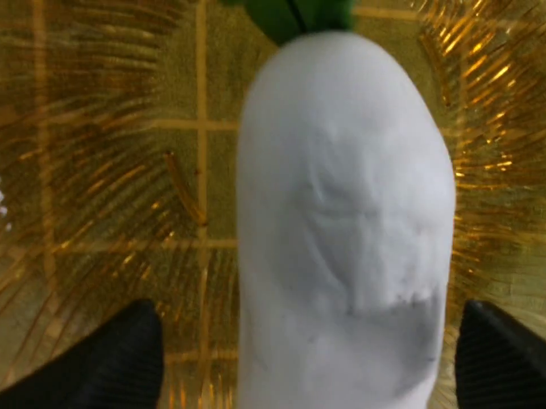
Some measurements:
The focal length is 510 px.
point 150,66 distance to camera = 17 centimetres
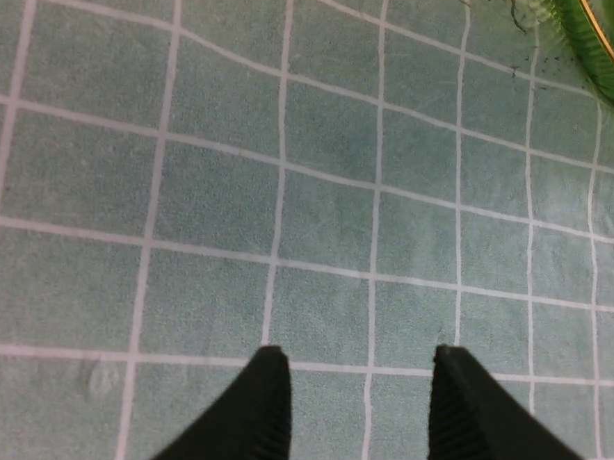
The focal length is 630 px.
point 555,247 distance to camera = 32 centimetres
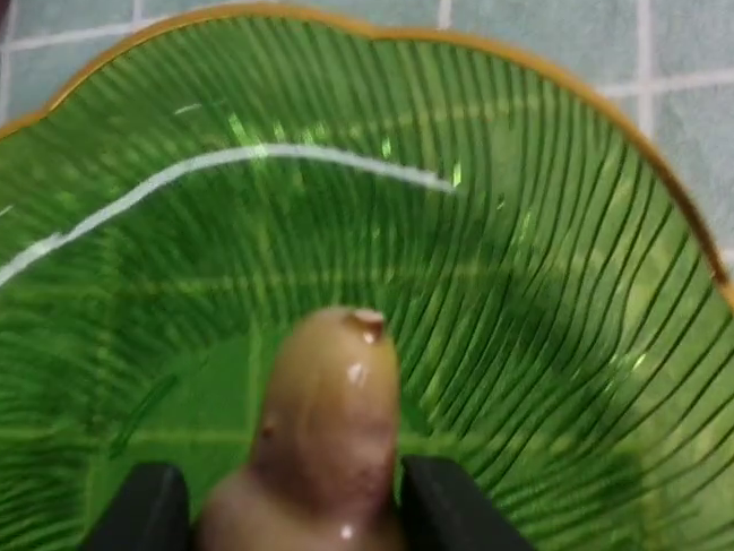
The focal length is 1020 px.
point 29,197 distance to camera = 26 centimetres
